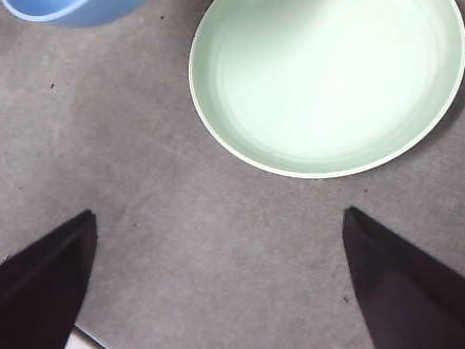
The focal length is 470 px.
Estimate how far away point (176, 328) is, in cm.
32.4
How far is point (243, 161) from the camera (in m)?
0.36
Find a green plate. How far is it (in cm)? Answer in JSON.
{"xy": [329, 54], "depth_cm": 37.2}
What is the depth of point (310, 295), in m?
0.31
